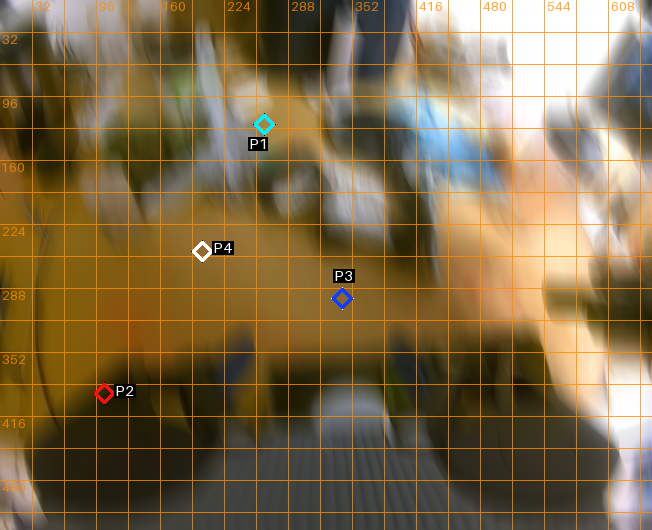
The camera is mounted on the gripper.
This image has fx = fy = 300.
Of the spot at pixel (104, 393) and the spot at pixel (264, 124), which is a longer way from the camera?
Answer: The spot at pixel (264, 124).
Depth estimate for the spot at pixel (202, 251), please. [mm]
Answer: 234 millimeters.
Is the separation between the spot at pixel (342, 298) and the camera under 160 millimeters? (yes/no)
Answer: No.
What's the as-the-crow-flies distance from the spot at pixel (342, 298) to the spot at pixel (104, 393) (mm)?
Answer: 190 millimeters.
